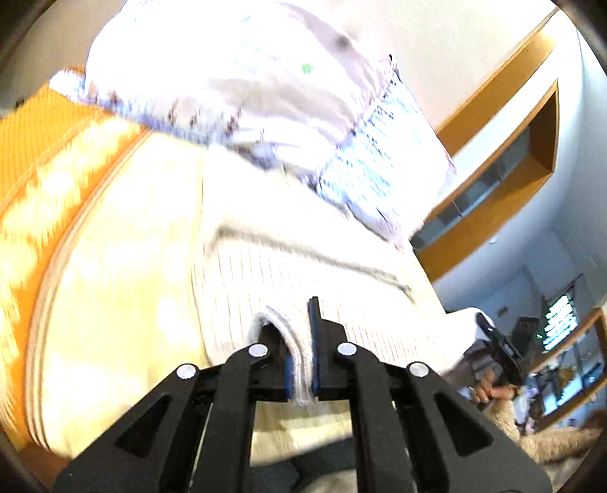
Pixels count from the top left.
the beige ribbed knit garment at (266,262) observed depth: 10.6 inches
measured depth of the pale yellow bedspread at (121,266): 5.9 inches
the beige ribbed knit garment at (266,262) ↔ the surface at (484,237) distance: 76.2 inches
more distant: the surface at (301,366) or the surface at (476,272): The surface at (476,272)
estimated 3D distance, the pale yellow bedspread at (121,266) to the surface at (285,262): 7.6 inches
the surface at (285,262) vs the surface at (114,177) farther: The surface at (285,262)
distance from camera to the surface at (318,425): 6.7 inches
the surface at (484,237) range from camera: 57.5 inches
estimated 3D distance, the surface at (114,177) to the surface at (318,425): 13.1 inches
